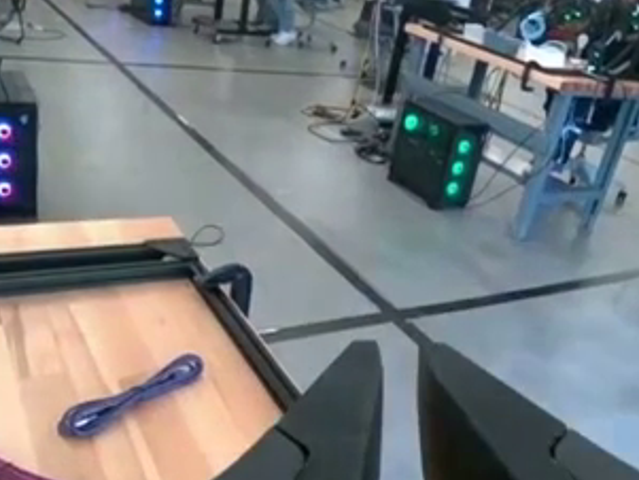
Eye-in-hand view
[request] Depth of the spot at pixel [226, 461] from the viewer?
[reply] 65.1 centimeters
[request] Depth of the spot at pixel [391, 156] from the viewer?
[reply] 409.3 centimeters
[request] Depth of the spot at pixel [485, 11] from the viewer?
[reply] 410.3 centimeters
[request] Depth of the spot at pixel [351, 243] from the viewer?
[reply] 320.5 centimeters
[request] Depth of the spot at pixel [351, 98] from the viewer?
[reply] 546.4 centimeters
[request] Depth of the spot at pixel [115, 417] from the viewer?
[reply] 68.0 centimeters
